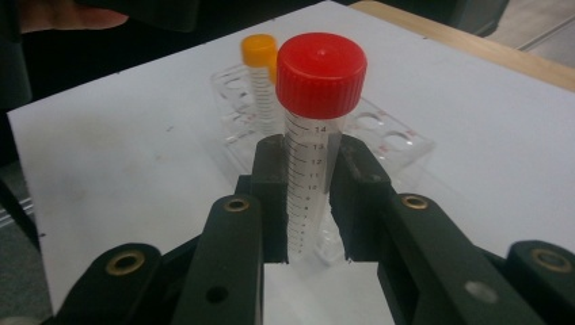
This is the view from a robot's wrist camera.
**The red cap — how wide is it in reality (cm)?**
1.9

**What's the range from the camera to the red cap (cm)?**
6.4

